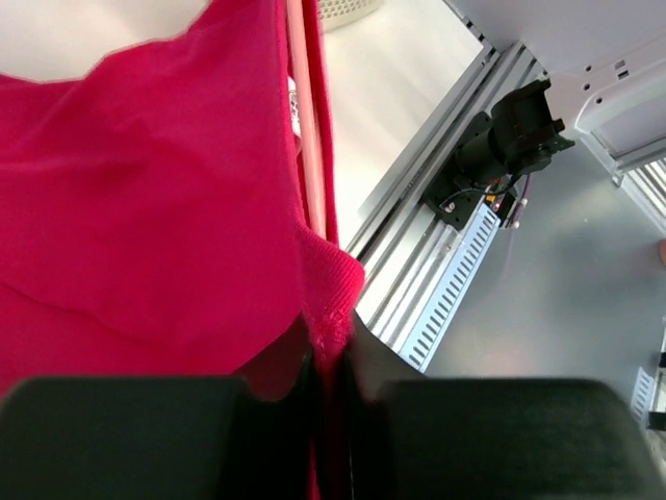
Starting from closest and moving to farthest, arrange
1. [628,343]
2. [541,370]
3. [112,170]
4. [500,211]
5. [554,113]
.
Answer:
1. [112,170]
2. [554,113]
3. [541,370]
4. [500,211]
5. [628,343]

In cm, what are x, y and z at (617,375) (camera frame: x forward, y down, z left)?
(59.9, 18.2, -42.3)

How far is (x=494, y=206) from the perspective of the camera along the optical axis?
0.570 m

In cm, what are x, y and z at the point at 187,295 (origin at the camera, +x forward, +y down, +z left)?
(31.7, 3.3, 11.5)

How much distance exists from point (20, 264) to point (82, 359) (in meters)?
0.085

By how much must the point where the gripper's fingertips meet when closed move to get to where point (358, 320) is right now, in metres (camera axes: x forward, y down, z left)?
(-0.031, 0.000, -0.009)

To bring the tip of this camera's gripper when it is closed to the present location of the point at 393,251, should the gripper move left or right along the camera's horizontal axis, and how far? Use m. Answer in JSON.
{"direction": "right", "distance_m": 0.071}

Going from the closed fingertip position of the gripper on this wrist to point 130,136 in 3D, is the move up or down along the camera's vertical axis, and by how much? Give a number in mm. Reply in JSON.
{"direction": "up", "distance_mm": 115}

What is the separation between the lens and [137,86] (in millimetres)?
335

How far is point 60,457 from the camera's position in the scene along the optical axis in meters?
0.030

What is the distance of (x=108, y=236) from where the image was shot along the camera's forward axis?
32.5cm

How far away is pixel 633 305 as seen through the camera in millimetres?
657

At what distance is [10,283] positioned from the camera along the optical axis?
11.62 inches

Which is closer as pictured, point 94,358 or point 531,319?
point 94,358

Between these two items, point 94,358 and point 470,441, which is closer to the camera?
point 470,441

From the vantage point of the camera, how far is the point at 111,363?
30.6 cm

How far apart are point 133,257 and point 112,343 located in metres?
0.068

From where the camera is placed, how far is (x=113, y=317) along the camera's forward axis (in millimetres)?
314

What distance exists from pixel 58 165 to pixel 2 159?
40mm

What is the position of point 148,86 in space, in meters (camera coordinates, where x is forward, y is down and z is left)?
(0.336, -0.139, 0.156)

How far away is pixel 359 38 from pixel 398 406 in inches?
22.90

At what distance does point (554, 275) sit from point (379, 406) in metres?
0.632

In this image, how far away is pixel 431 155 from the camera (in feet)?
1.785

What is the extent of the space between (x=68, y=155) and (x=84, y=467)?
1.204ft

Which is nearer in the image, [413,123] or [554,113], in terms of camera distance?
[554,113]

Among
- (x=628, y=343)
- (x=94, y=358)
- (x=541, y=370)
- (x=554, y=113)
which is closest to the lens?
(x=94, y=358)

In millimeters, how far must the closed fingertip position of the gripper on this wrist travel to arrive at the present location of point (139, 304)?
229
